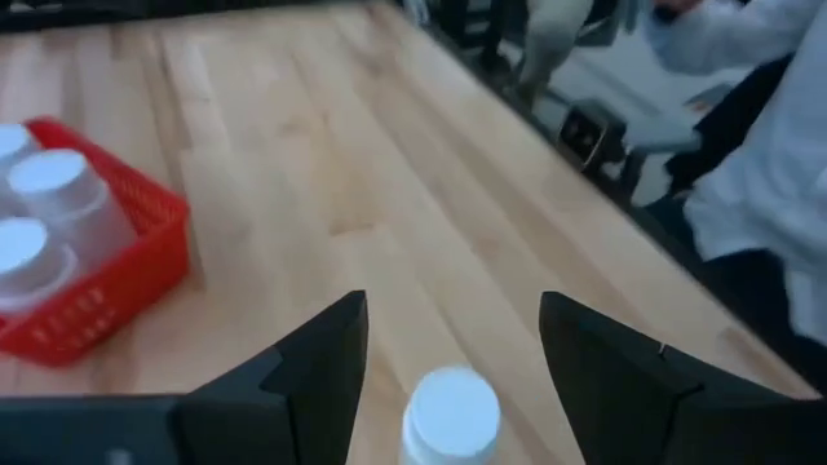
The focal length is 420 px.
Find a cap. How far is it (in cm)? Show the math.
Position in the image: (56, 182)
Endpoints: (34, 155), (76, 209)
Size in the image = √((76 − 34)² + (209 − 155)²) = 68 px
Physical size ≈ 3.9 cm
Distance from the camera = focal length × physical size / size in the image = 420 × 3.9 / 68 = 24.1 cm
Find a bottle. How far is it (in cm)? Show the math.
Position in the image: (452, 412)
Endpoints: (405, 415), (499, 415)
Size in the image = 499 − 405 = 94 px
Physical size ≈ 3.7 cm
Distance from the camera = focal length × physical size / size in the image = 420 × 3.7 / 94 = 16.5 cm
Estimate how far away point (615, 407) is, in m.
0.073
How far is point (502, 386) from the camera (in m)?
0.245
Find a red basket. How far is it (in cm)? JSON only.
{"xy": [49, 336], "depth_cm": 20.5}
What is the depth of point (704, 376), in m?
0.063
